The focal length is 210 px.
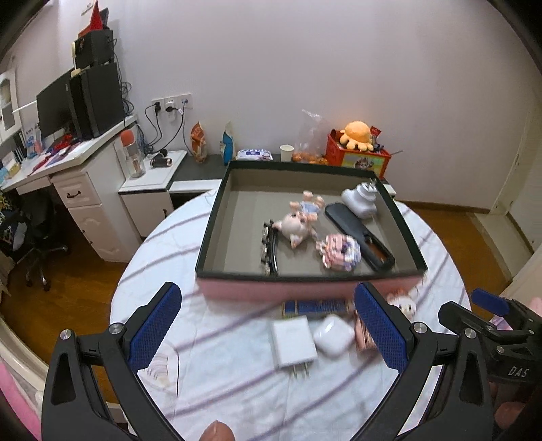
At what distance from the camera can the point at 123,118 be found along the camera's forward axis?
0.856m

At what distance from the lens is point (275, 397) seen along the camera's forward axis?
15.6cm

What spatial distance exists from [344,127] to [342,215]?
0.976 m

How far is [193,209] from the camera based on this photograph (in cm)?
35.3

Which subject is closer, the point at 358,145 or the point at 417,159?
the point at 358,145

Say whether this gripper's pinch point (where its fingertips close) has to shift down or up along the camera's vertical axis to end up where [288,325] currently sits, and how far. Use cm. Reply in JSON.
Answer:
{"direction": "down", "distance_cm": 7.3}

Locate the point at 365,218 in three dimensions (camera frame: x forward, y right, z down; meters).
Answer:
(0.345, 0.178, -0.008)

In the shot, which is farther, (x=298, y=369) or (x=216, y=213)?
(x=216, y=213)

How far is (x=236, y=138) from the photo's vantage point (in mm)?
1125

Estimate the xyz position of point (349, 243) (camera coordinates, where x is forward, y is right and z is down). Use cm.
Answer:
(27.6, 11.7, 2.8)

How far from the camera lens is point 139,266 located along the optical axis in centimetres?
26.2

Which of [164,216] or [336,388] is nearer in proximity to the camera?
[336,388]

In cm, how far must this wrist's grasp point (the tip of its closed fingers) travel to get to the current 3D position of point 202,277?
10.3

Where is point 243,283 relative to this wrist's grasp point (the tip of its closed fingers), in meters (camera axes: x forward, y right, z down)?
(0.080, -0.023, 0.028)

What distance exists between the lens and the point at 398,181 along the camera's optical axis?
4.387ft

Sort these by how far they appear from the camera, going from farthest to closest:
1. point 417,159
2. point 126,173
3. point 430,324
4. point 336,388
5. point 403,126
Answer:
point 417,159 > point 403,126 > point 126,173 > point 430,324 > point 336,388

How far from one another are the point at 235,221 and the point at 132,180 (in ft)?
3.034

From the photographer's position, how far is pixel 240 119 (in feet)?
3.443

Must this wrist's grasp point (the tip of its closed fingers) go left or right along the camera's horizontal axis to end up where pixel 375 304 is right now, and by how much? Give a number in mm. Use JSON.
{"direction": "right", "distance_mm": 52}

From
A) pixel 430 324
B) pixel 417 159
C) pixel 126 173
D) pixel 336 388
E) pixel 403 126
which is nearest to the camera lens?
pixel 336 388

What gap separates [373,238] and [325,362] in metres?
0.197

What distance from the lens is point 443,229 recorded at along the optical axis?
1.374 m

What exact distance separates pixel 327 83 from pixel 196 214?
3.355 ft

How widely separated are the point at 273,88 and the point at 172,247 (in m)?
0.995

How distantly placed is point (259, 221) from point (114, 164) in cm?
95.5

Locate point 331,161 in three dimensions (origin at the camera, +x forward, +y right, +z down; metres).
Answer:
(1.096, 0.366, -0.345)

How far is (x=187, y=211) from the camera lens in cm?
35.0
